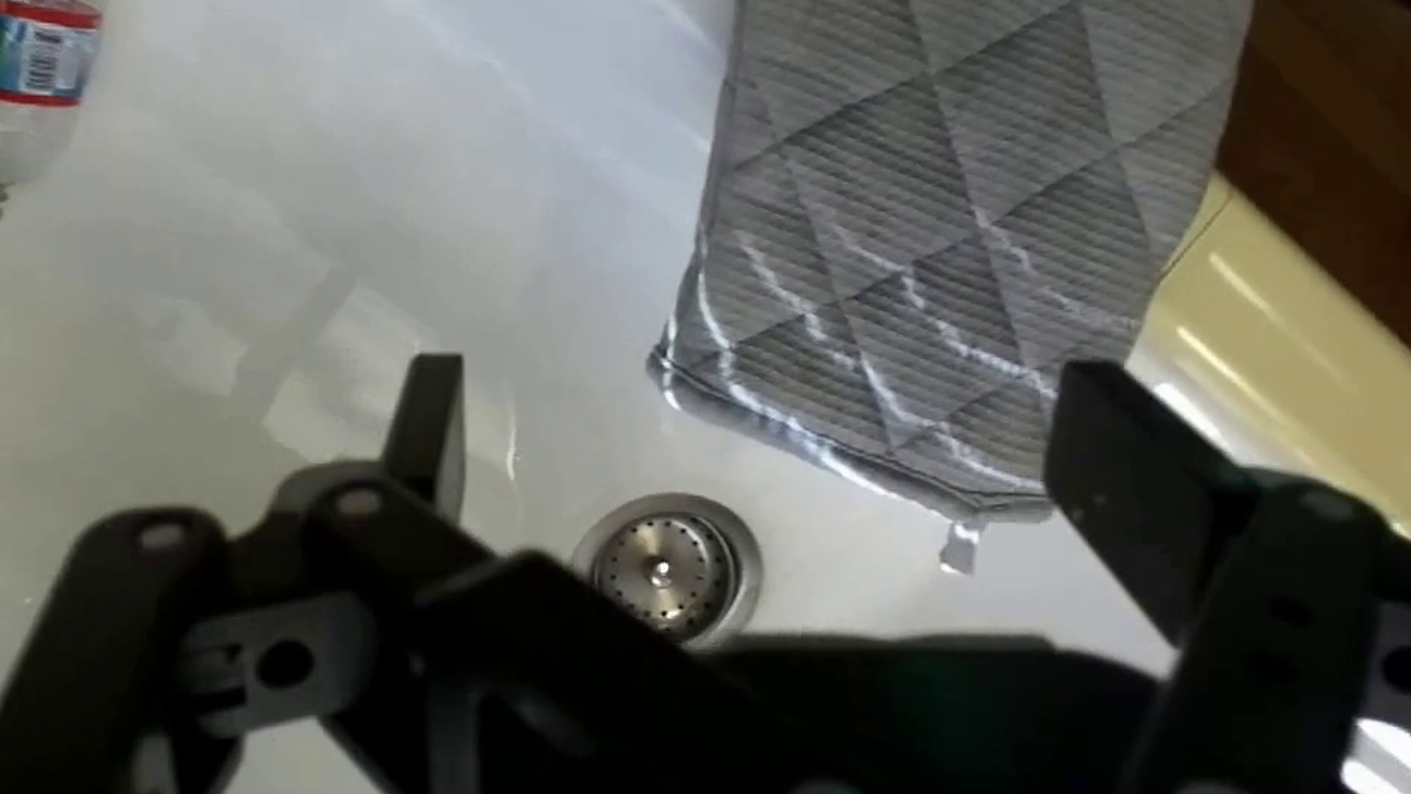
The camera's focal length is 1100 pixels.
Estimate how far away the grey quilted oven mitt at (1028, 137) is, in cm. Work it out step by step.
True span: about 15.4 cm
Edges: (721, 97), (1212, 162)
Span in pixels = sqrt((1212 - 721)^2 + (162 - 97)^2) = 495 px
Depth = focal length * true span / span in pixels = 1100 * 15.4 / 495 = 34.2 cm
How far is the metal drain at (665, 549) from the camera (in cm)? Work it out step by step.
True span: about 10.0 cm
Edges: (612, 511), (751, 611)
Span in pixels = sqrt((751 - 612)^2 + (611 - 511)^2) = 171 px
Depth = focal length * true span / span in pixels = 1100 * 10.0 / 171 = 64.3 cm
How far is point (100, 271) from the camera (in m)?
0.528
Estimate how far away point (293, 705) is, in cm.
11.5
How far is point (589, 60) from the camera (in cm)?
47.7
